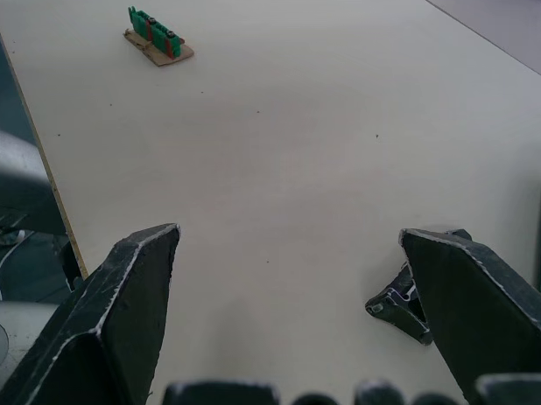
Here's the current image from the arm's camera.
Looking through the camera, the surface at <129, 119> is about 20.0 cm away.
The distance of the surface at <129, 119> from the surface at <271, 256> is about 11.8 cm.
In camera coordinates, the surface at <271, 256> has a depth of 15.9 cm.
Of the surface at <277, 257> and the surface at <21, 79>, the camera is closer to the surface at <277, 257>.
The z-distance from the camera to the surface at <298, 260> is 16.0 cm.
